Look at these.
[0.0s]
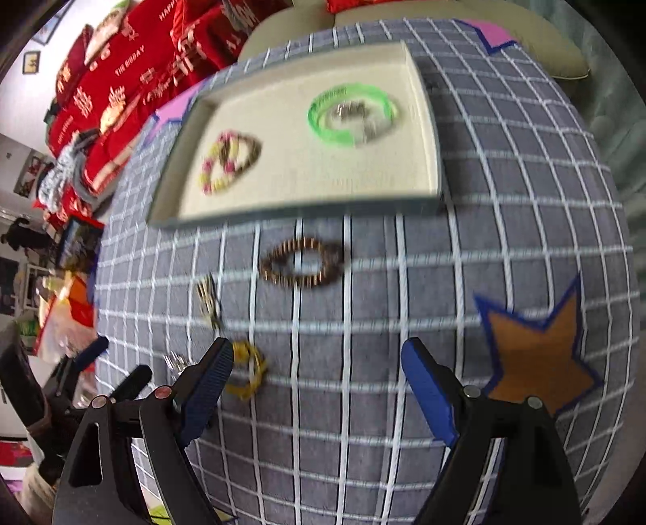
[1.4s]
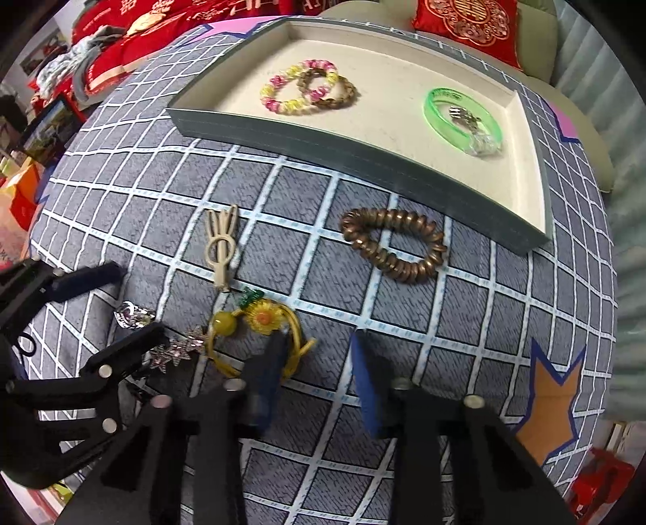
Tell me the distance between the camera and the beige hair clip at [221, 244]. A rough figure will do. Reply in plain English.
14 cm.
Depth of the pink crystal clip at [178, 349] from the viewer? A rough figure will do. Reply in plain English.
About 12 cm from the camera.
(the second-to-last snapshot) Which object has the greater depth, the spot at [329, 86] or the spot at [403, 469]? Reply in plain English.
The spot at [329, 86] sits farther back.
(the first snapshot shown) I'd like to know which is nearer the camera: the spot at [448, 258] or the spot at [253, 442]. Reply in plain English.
It looks like the spot at [448, 258] is nearer.
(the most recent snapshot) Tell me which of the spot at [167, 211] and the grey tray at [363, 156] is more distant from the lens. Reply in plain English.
Farther: the spot at [167, 211]
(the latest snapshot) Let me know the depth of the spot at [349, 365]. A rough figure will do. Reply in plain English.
That's 12 cm.
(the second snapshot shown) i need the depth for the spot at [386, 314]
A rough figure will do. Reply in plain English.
About 13 cm.
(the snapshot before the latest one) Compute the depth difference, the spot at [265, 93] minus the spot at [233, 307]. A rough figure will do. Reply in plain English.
The spot at [265, 93] is farther by 4 cm.
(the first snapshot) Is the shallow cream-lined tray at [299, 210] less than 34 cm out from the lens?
Yes
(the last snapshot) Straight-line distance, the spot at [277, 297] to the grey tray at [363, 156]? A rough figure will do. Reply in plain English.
9 cm
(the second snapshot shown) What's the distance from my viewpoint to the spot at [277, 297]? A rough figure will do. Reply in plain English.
It's 13 cm away.
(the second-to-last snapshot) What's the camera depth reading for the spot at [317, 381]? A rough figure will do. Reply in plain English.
It's about 17 cm away.
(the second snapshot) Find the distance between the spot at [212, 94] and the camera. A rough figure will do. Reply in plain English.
Roughly 17 cm.
